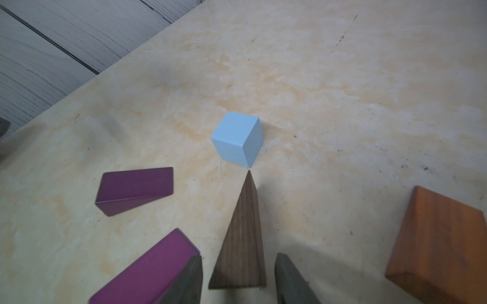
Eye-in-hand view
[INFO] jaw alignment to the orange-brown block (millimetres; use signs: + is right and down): [+93, -20]
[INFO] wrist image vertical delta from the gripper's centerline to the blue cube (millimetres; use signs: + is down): -46
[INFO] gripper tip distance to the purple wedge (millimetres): 59
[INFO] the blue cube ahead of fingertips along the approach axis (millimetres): 55
